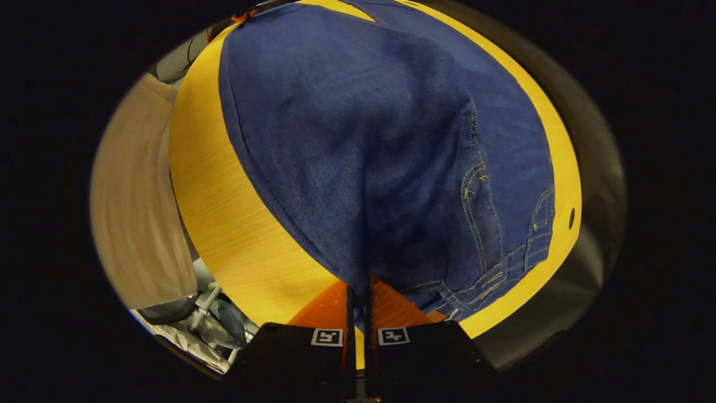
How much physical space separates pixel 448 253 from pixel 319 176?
5.02 inches

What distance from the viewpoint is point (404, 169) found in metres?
0.124

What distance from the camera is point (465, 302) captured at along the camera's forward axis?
0.145 metres

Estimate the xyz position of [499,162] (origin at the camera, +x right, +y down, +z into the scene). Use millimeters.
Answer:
(139, -49, 133)

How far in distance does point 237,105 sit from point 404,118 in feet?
0.473

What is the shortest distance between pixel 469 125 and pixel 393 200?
0.108 meters

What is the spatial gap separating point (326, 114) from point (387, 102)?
0.048m

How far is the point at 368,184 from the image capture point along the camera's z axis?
0.125 m

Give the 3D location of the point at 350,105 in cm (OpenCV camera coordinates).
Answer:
(-0.7, -8.6, 11.5)

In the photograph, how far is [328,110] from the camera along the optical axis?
115 millimetres

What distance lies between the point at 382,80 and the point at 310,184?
11.4 centimetres

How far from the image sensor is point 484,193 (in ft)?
0.440

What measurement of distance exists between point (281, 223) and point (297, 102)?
0.109 metres

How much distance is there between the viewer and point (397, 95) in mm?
115

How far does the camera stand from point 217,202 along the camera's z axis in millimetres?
122

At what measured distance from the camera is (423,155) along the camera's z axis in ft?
0.410

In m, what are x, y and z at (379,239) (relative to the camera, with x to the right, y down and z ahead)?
(0.015, 0.029, 0.133)

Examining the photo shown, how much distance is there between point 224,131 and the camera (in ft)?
0.360
